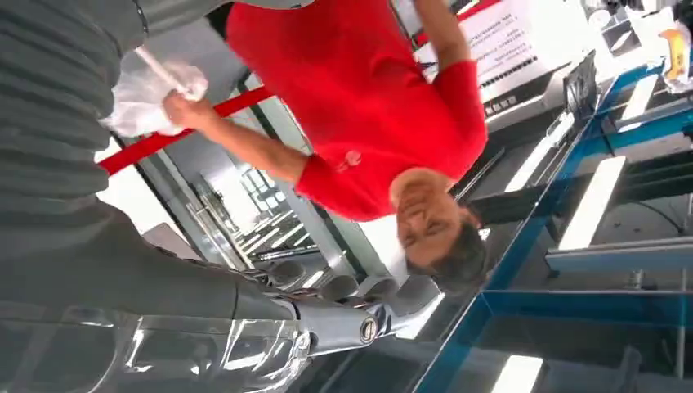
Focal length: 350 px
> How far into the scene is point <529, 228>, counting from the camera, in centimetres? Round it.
291 centimetres
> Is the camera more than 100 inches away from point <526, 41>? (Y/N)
Y
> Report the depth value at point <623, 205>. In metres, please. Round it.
2.88 metres
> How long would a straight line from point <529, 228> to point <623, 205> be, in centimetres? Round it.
80 centimetres
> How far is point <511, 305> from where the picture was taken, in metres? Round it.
2.34 metres
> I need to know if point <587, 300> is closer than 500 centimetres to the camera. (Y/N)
Y
